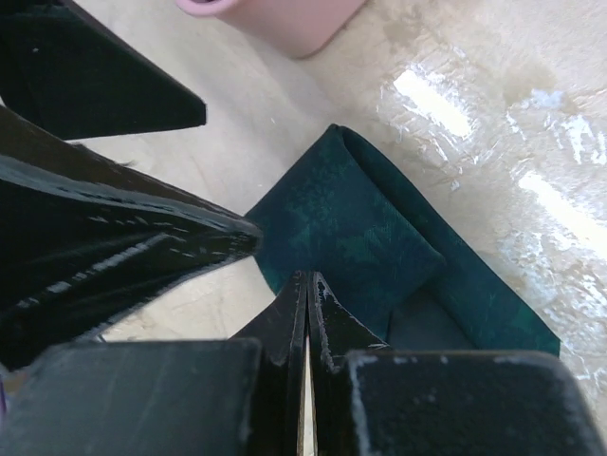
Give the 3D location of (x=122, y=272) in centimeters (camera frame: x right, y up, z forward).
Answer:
(-5.5, -1.1, 10.8)

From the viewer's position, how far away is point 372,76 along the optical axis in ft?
0.691

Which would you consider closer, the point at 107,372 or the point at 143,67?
the point at 107,372

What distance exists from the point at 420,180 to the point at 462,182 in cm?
2.1

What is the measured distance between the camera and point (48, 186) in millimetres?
76

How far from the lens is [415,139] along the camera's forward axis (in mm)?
202

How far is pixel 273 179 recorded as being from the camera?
24.4cm

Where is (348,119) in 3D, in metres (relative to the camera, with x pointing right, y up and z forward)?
(0.022, 0.067, 0.218)

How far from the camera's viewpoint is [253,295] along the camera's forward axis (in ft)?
0.840

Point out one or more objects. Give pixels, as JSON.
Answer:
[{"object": "tie", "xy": [359, 233]}]

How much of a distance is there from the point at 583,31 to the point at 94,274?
21.8 centimetres

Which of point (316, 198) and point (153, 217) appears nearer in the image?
point (153, 217)

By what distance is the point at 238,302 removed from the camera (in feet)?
0.861

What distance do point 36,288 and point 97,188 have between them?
3.2 cm

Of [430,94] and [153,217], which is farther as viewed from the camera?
[430,94]

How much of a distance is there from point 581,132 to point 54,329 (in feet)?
0.716

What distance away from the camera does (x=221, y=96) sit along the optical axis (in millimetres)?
260

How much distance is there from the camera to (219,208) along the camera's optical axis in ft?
0.384
